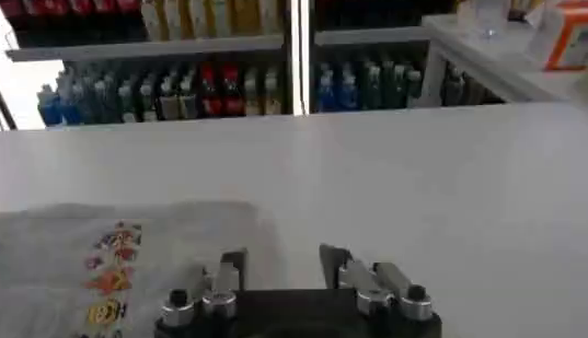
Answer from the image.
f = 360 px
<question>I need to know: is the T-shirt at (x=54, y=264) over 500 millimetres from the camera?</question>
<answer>No</answer>
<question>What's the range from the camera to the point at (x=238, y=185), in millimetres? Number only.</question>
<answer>349</answer>
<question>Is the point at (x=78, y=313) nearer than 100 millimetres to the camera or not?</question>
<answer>No</answer>
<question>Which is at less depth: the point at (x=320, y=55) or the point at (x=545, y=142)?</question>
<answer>point at (x=545, y=142)</answer>
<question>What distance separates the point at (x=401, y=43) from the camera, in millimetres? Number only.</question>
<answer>1353</answer>
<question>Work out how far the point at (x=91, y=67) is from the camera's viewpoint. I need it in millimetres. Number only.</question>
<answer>1396</answer>
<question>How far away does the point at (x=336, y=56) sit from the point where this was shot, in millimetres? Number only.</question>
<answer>1374</answer>
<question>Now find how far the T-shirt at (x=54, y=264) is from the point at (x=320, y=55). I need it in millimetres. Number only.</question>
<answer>1229</answer>
